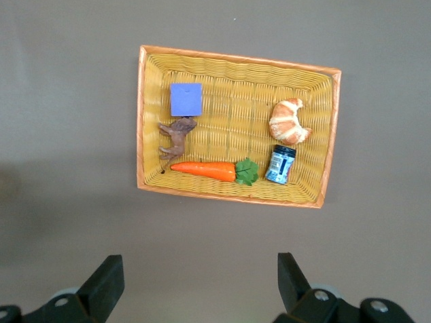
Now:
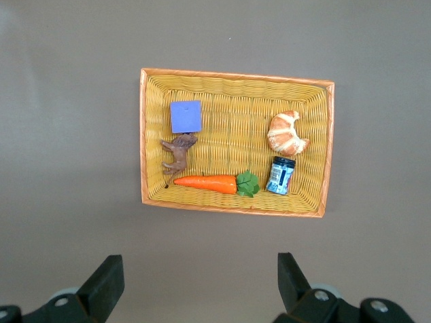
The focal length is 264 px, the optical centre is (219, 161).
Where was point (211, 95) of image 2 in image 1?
[213, 78]
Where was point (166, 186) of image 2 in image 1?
[162, 172]
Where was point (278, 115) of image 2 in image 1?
[281, 102]
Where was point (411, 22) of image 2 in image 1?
[422, 11]
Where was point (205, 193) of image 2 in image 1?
[203, 180]
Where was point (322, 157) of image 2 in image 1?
[324, 147]
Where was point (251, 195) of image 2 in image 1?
[250, 184]
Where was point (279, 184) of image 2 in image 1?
[279, 173]
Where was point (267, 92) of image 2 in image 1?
[271, 78]
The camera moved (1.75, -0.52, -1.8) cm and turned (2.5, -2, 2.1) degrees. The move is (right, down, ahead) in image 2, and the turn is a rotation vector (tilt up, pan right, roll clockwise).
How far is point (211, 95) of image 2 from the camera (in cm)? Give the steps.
Same point in image 1: (213, 78)
Lens distortion: small
Corrected for the turn = (213, 78) rotated by (-2.5, 2, -2.1) degrees = (219, 91)
Parallax in x = 219 - 211 = 8 px, too small to triangulate
Depth ≈ 57.9 cm
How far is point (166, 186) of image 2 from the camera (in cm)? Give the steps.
Same point in image 1: (162, 172)
Lens distortion: small
Corrected for the turn = (162, 172) rotated by (-2.5, 2, -2.1) degrees = (172, 185)
Parallax in x = 172 - 166 = 6 px, too small to triangulate
Depth ≈ 59.0 cm
